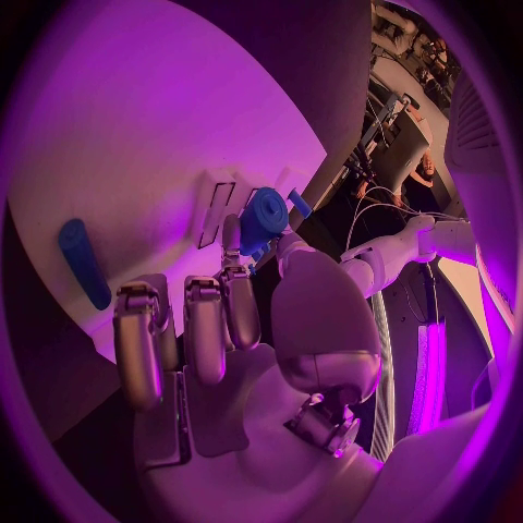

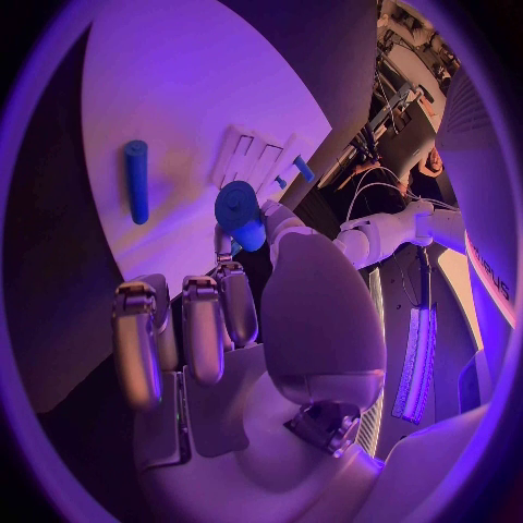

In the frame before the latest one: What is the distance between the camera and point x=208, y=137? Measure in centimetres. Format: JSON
{"answer_cm": 7.1}

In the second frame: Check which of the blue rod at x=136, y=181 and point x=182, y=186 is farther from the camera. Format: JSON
{"answer": "point x=182, y=186"}

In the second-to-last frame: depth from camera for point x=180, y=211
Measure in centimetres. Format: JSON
{"answer_cm": 9.3}

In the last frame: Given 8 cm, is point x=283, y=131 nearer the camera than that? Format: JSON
{"answer": false}

